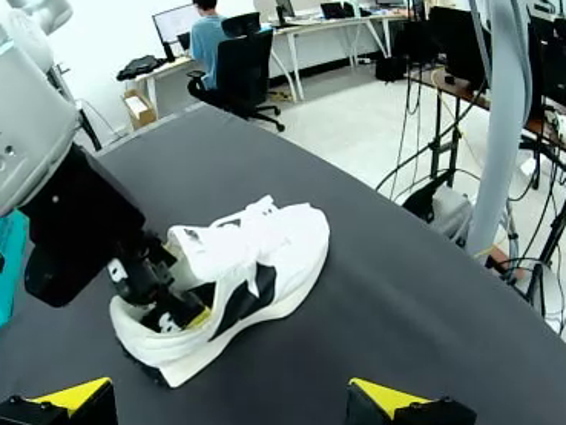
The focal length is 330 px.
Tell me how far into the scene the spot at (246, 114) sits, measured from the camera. 274.2cm
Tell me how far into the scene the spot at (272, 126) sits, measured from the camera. 274.2cm
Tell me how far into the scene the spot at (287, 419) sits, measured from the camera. 26.7cm
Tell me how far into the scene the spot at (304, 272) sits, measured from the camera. 37.4cm
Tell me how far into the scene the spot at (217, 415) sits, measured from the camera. 27.8cm
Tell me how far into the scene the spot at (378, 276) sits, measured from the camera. 39.1cm
